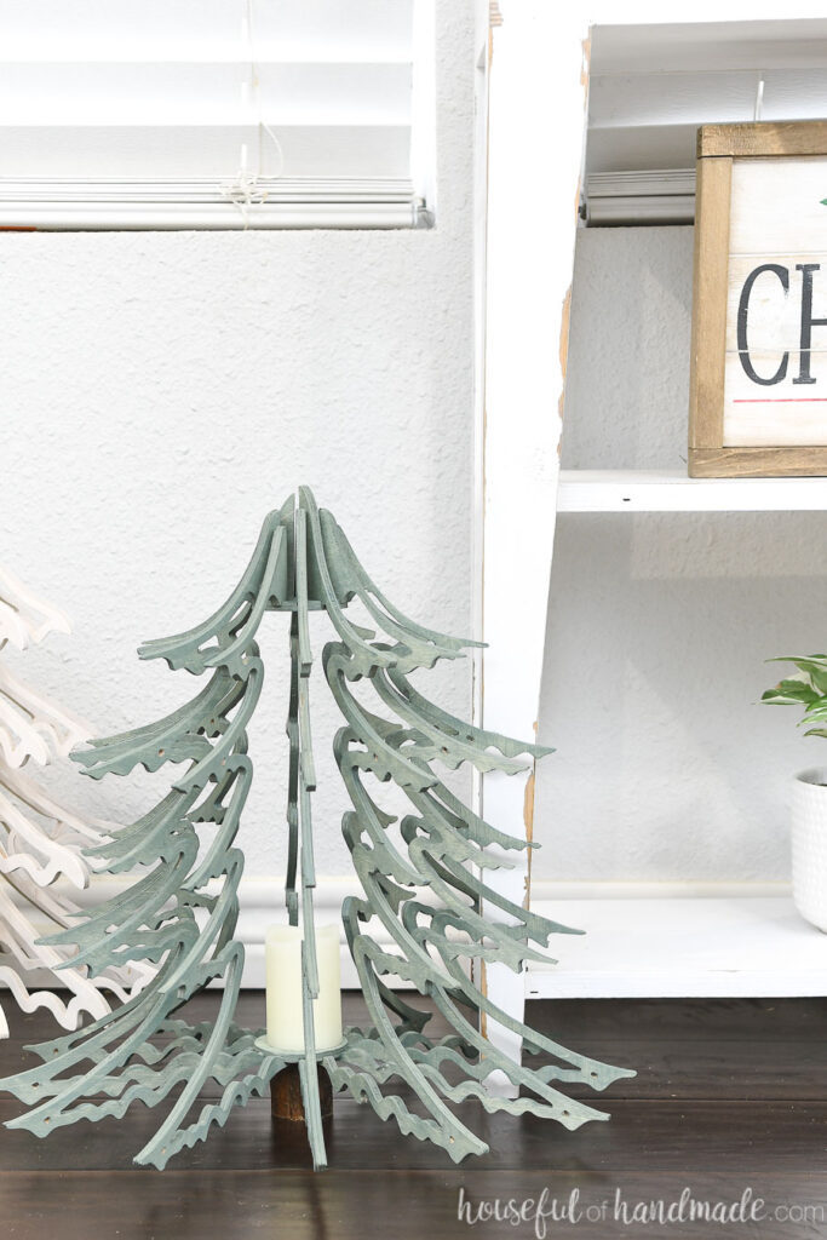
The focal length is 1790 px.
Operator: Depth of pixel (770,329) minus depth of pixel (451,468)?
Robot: -0.31 m.
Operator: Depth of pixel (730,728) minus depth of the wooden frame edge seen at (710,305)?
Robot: 0.35 m.
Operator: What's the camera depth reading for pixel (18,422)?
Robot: 1.88 m.
